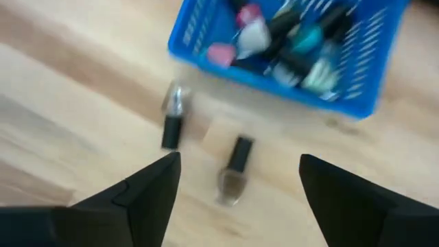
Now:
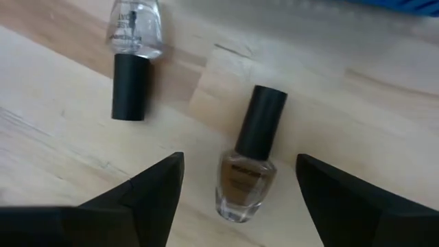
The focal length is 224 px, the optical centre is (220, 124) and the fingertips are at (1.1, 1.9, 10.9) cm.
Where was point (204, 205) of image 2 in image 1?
[207, 199]
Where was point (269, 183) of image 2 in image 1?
[244, 186]
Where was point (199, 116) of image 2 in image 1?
[207, 148]
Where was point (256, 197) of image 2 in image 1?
[237, 192]
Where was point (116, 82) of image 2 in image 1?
[166, 129]
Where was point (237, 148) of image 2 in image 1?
[229, 166]
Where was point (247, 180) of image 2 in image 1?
[233, 182]
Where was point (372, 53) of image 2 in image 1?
[295, 123]
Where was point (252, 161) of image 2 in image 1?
[236, 173]
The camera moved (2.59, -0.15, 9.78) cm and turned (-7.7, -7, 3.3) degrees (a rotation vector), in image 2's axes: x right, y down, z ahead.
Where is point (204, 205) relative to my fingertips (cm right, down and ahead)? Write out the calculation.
Match in image 1: (207, 199)
Lens distortion: small
Corrected for the turn = (207, 199) rotated by (7.7, 7, -3.3) degrees = (238, 167)
Parallax in y = 167 - 205 = -38 px
Pixels from centre = 167 - 124 = 43 px
Depth = (focal length × move down - pixels from centre × move ahead) / parallax = (224 × (-0.15) - 43 × 9.78) / (-38) = (-33.6 - 420.54) / (-38) = -454.14 / (-38) = 12.0 cm
Right of the camera = (x - centre x) × depth / focal length = (204 - 220) × 12.0 / 224 = -0.9 cm
Down from the camera = (y - centre y) × depth / focal length = (205 - 124) × 12.0 / 224 = 4.3 cm
From the fingertips = (right, down, depth) - fingertips = (-0.9, 4.3, 12.0) - (1.1, 1.9, 10.9) = (-2.0, 2.4, 1.1) cm
Between the fingers? no
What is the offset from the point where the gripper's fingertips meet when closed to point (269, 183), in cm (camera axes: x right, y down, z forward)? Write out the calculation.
Match in image 1: (244, 186)
Lens distortion: small
Corrected for the turn = (244, 186) rotated by (7.7, 7, -3.3) degrees = (274, 153)
Parallax in y = 153 - 183 = -30 px
Pixels from centre = 153 - 124 = 29 px
Depth = (focal length × move down - pixels from centre × move ahead) / parallax = (224 × (-0.15) - 29 × 9.78) / (-30) = (-33.6 - 283.62) / (-30) = -317.22 / (-30) = 10.6 cm
Right of the camera = (x - centre x) × depth / focal length = (269 - 220) × 10.6 / 224 = 2.3 cm
Down from the camera = (y - centre y) × depth / focal length = (183 - 124) × 10.6 / 224 = 2.8 cm
From the fingertips = (right, down, depth) - fingertips = (2.3, 2.8, 10.6) - (1.1, 1.9, 10.9) = (1.2, 0.9, -0.3) cm
Between the fingers? yes
